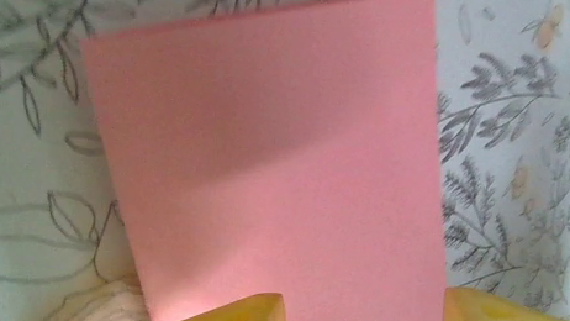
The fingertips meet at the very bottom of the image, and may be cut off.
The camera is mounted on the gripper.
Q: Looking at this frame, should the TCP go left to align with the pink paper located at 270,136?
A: Yes.
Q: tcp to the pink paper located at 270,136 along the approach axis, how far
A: 3.2 cm.
